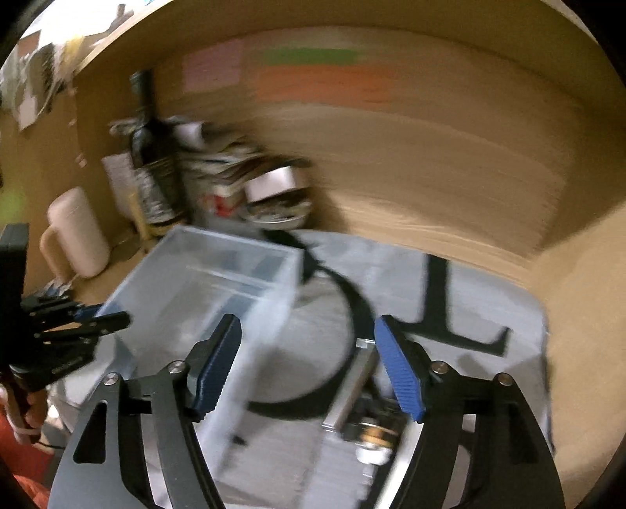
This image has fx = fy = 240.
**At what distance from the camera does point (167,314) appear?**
10 inches

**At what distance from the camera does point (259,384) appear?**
8 inches

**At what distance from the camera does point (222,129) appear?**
15 inches

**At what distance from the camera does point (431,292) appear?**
12 inches

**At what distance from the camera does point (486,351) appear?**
9 inches

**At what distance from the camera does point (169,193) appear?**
11 inches

